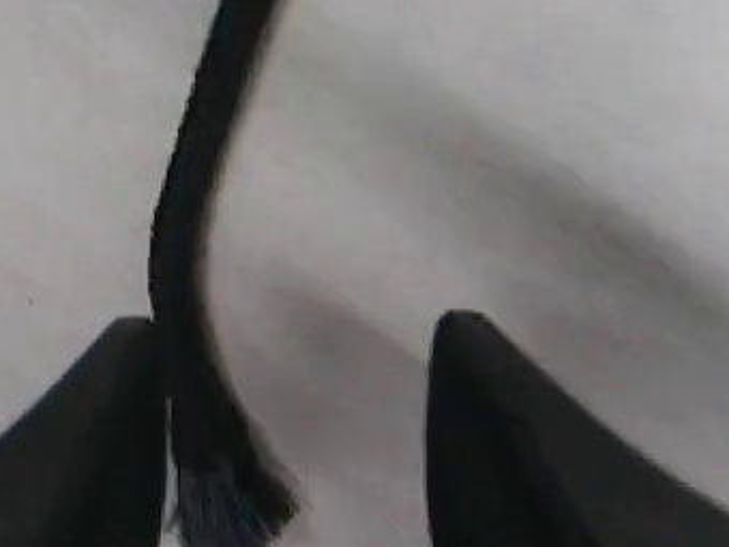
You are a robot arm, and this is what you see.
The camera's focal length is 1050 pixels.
How much distance separates the camera from the spot at pixel <554, 372> (inches)? Round it.
Answer:
6 in.
How far is the spot at pixel <179, 273> located from the spot at pixel <554, 372> (inches)? Round it.
Answer:
2 in.
How far into the scene is the spot at pixel <183, 43>, counting from the camera (inches)? Round it.
Answer:
6 in.
Compare the depth of the spot at pixel <80, 309> and the spot at pixel <590, 442>; which is closer to the camera?
Answer:
The spot at pixel <590, 442>.
Using depth, how far is the spot at pixel <183, 43> from the spot at pixel <620, 256> (inches)? Round it.
Answer:
3 in.
For this image, determine the depth of the spot at pixel <620, 256>. Answer in inches. Round it.
Answer:
6 in.
Let me know the depth of the spot at pixel <50, 359>. Answer in inches. Round it.
Answer:
7 in.
